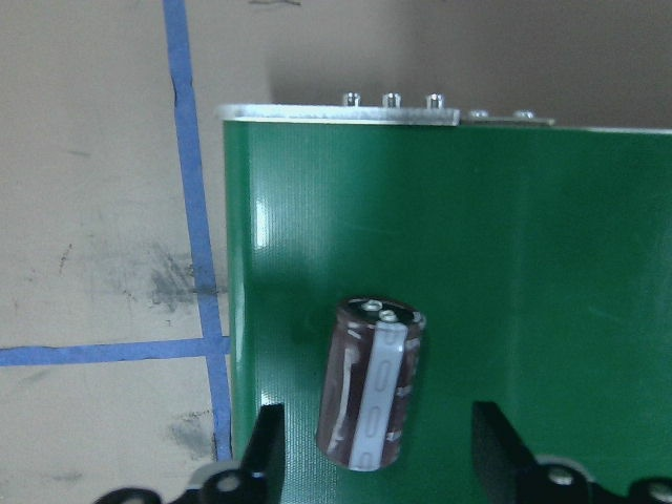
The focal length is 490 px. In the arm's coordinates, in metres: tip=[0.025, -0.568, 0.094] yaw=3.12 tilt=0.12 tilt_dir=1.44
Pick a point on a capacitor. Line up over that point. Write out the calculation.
Capacitor: at (372, 362)
Where the gripper would land: (375, 418)
Offset right in the image ≈ -0.001 m
Offset up in the image ≈ 0.021 m
Image right, in the arm's axes = (cos(yaw), sin(yaw)) = (cos(3.12), sin(3.12)) = (-1.000, 0.022)
Image up, in the arm's axes = (-sin(yaw), cos(yaw)) = (-0.022, -1.000)
Move = offset right × image right + offset up × image up = -0.001 × (-1.000, 0.022) + 0.021 × (-0.022, -1.000) = (0.001, -0.021) m
Goal = tip + move = (0.025, -0.568) + (0.001, -0.021) = (0.026, -0.589) m
Length of the move = √(0.001² + (-0.021)²) = 0.021 m
Lined up before the move (within 0.02 m)? 0.021 ≥ 0.02, so no
